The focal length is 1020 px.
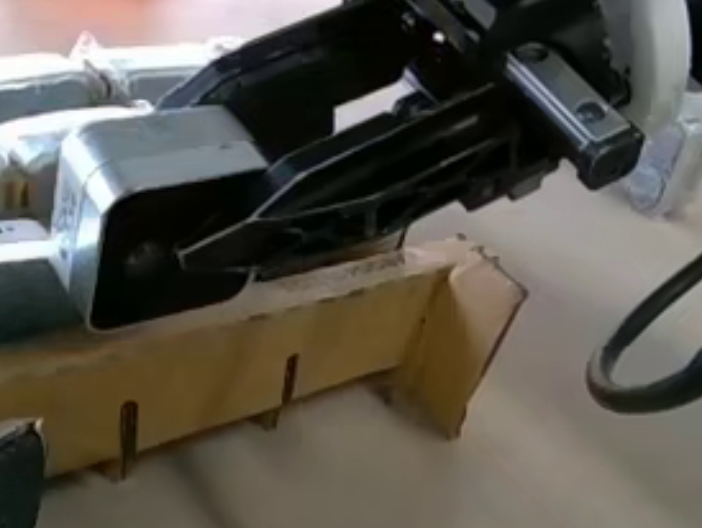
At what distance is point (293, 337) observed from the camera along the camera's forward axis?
241 millimetres

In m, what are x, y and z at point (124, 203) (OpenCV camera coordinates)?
(-0.040, -0.011, 0.181)

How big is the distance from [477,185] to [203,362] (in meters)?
0.072

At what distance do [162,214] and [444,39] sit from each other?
0.074m

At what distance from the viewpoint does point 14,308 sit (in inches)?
8.04

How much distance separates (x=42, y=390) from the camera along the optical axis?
203mm

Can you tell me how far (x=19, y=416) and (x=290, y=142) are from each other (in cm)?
8.6

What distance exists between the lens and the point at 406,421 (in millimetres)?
260

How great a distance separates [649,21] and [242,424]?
0.129 metres

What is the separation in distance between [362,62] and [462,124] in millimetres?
33

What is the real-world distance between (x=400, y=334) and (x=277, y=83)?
77 mm

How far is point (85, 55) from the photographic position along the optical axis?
11.05 inches

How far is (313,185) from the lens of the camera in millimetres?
198

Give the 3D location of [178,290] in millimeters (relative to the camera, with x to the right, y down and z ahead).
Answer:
(-34, 5, 202)

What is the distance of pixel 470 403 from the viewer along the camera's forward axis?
0.272 metres

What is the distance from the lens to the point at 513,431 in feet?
0.870

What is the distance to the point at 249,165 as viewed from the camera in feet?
0.640

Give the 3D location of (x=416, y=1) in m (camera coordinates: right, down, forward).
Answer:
(0.014, -0.055, 0.222)
